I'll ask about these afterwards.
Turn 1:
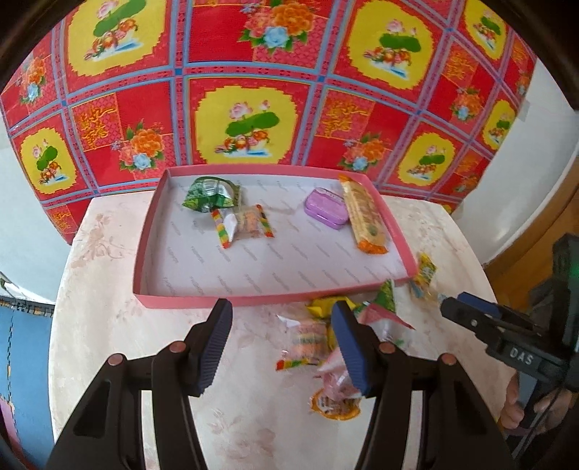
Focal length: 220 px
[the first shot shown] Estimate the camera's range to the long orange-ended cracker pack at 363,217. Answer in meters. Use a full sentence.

The estimated depth of the long orange-ended cracker pack at 363,217 from the camera is 0.240 m.

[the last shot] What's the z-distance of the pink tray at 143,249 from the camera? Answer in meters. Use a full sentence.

Relative to the camera, the pink tray at 143,249 sits at a depth of 0.178 m.

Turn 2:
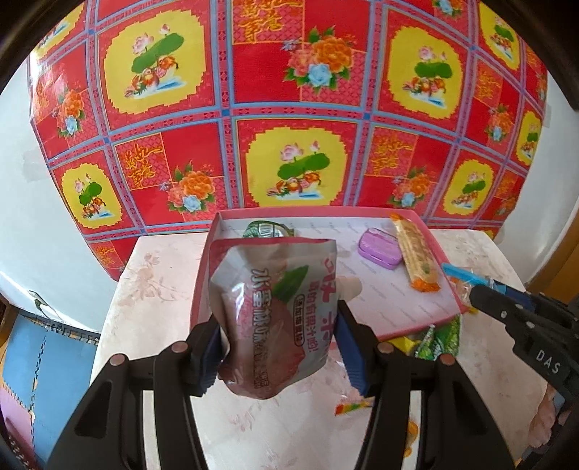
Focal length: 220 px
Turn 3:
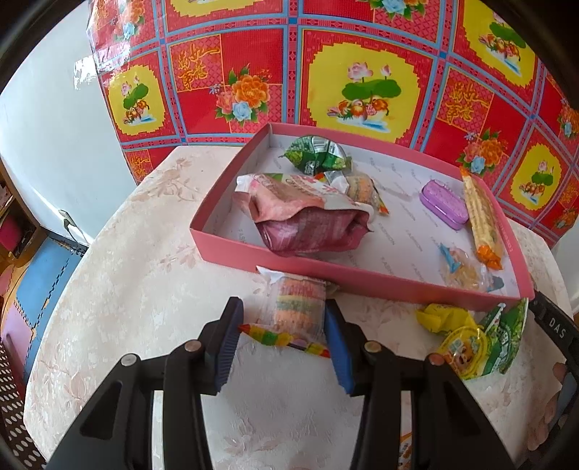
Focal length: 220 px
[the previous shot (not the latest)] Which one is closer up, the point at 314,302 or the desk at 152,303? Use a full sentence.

Of the point at 314,302 and the desk at 152,303, the one in front from the camera's view is the point at 314,302.

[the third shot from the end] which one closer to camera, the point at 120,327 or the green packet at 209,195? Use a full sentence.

For the point at 120,327 versus the green packet at 209,195, closer to the camera is the point at 120,327.

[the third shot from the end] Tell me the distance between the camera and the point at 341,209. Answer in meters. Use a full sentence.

The point at 341,209 sits 0.263 m from the camera.

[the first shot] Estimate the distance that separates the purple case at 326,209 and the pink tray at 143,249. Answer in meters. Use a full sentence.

Taking depth into account, the purple case at 326,209 and the pink tray at 143,249 are 0.205 m apart.

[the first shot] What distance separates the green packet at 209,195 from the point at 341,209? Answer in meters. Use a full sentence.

A string stretched from the green packet at 209,195 to the point at 341,209 would measure 0.156 m.

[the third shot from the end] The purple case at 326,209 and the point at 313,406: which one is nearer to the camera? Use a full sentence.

In the depth comparison of the purple case at 326,209 and the point at 313,406, the closer one is the point at 313,406.

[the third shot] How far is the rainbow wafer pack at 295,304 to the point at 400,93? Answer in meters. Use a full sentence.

Measured point to point, the rainbow wafer pack at 295,304 and the point at 400,93 are 0.220 m apart.

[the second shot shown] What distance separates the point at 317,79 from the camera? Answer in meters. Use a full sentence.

Looking through the camera, the point at 317,79 is about 0.168 m away.

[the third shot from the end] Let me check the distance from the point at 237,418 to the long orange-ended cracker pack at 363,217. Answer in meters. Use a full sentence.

Between the point at 237,418 and the long orange-ended cracker pack at 363,217, the distance is 0.238 m.

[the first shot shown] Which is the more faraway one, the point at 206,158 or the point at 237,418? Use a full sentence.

For the point at 206,158 versus the point at 237,418, the deeper object is the point at 206,158.

